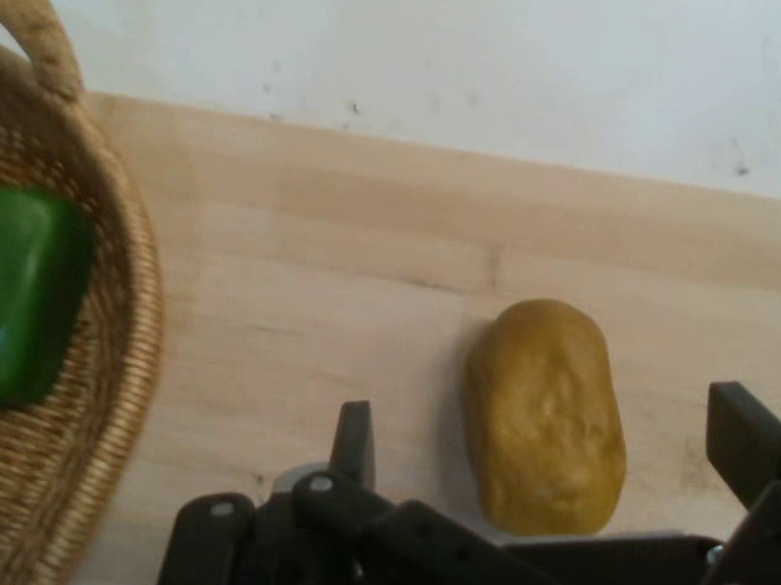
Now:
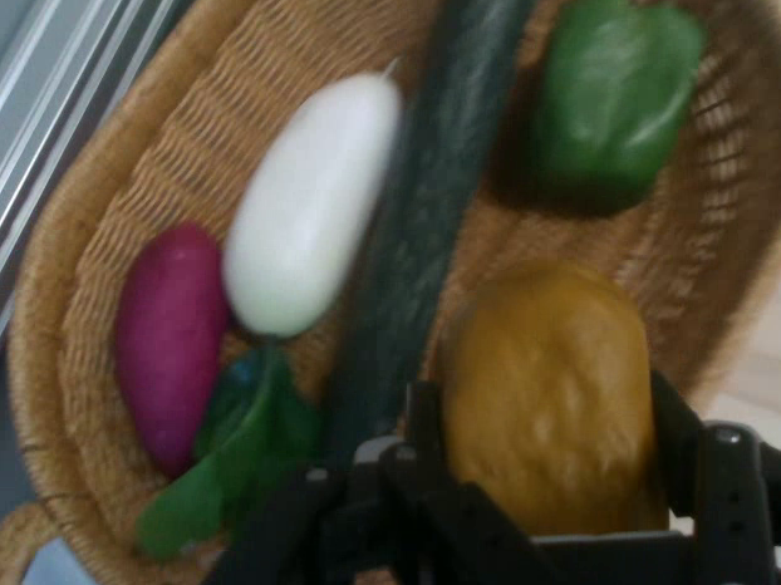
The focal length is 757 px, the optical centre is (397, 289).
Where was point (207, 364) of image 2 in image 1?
out of view
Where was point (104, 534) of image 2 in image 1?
out of view
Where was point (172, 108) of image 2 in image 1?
out of view
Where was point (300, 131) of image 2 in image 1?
out of view
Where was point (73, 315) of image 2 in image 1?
out of view
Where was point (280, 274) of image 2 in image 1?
out of view
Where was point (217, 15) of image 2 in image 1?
out of view
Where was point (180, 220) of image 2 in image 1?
out of view
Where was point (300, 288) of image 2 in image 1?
out of view
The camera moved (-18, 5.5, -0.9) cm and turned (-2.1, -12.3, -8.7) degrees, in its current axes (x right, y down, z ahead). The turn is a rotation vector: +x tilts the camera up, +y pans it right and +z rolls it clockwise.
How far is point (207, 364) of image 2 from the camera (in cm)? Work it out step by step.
In image 1: out of view, so can't triangulate
Depth by eye ≈ 34.9 cm
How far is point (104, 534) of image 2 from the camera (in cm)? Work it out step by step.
In image 1: out of view, so can't triangulate
Depth by eye ≈ 31.2 cm
